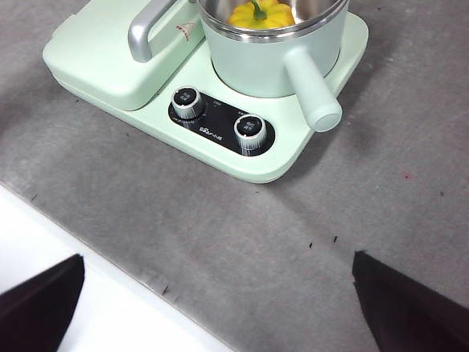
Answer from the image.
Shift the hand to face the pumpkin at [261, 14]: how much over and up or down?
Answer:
right: 47 millimeters / up: 95 millimeters
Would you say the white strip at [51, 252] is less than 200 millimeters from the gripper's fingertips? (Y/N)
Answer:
N
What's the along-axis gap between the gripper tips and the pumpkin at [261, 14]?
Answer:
about 330 millimeters
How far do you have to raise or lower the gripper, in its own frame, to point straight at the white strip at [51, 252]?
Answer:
down: 164 millimeters
